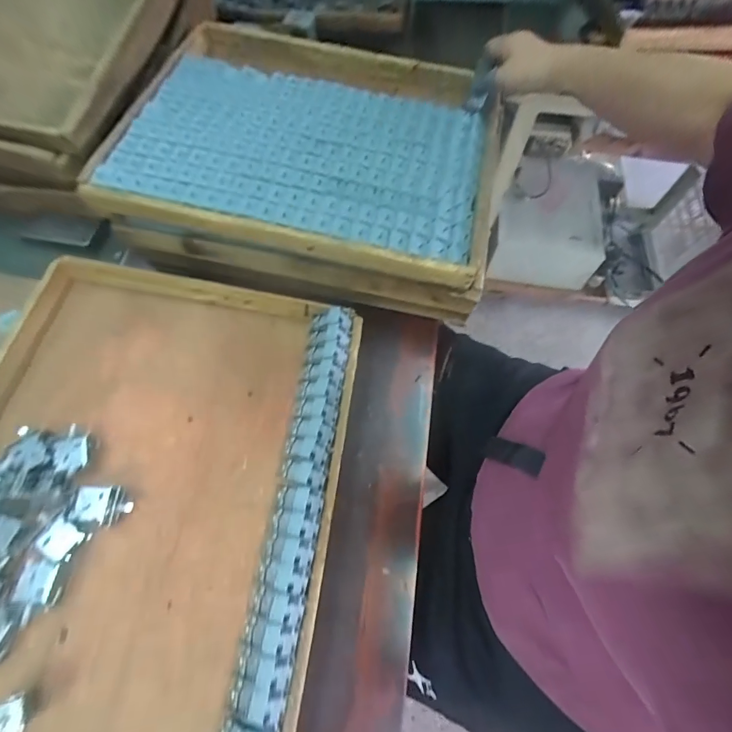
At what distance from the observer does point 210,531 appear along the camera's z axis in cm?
41.6

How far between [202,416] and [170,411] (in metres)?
0.04

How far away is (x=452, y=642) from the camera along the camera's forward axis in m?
0.42

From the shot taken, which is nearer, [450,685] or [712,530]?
[712,530]

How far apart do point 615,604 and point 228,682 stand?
1.149 ft

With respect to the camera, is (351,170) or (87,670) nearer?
(87,670)

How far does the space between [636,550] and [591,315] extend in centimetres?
122.9

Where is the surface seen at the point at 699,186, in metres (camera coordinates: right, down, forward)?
(1.006, -0.542, 1.176)

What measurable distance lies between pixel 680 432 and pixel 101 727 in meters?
0.50

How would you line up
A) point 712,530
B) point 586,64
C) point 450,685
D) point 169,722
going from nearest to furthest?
point 712,530 → point 169,722 → point 450,685 → point 586,64

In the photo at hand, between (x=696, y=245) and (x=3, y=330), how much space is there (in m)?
1.68

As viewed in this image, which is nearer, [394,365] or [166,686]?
[166,686]

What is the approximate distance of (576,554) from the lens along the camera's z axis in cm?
22.4

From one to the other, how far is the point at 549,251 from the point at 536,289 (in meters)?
0.12

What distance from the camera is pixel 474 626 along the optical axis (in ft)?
1.40

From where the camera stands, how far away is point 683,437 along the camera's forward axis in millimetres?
189

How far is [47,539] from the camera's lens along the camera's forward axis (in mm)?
372

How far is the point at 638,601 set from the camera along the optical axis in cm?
18.1

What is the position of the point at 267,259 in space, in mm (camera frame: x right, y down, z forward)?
(-129, -140, 511)

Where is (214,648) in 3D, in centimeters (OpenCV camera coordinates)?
(-14.5, 27.1, 37.4)

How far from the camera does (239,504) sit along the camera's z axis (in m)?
0.43

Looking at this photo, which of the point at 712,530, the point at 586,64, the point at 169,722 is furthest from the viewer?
the point at 586,64

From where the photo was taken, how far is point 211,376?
0.48 m
